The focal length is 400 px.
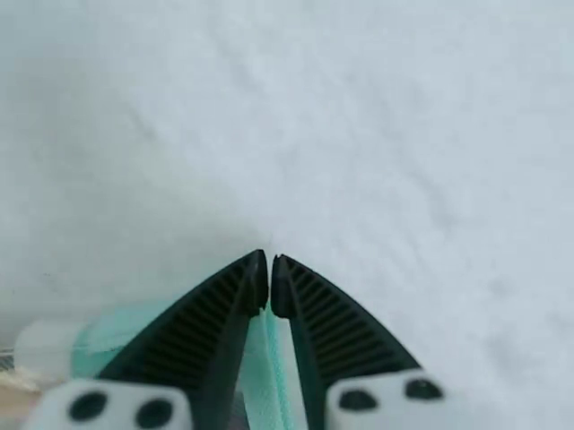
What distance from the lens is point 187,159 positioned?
159mm

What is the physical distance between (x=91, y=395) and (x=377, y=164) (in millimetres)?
114

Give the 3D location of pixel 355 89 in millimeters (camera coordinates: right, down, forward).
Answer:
(21, -46, 146)

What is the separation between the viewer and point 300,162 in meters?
0.155

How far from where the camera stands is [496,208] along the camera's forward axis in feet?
0.496

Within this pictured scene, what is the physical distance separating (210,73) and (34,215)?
9.3cm

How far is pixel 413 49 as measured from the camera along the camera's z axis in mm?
142

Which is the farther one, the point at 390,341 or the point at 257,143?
the point at 257,143

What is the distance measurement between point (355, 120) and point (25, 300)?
6.20 inches

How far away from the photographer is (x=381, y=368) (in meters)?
0.087

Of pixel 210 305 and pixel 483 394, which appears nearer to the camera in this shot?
pixel 210 305

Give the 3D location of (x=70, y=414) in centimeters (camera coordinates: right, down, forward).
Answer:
(-4.0, 3.5, 7.2)

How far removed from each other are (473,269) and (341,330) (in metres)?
0.082

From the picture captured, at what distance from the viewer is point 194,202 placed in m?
0.162

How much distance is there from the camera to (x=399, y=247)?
6.17 inches

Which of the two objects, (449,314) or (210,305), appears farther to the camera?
(449,314)

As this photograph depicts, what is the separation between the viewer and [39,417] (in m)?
0.071

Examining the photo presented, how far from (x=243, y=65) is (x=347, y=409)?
121 millimetres

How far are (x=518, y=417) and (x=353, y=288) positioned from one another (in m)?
0.088

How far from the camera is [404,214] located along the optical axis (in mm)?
154

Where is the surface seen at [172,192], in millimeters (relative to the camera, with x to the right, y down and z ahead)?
(-49, -9, 161)
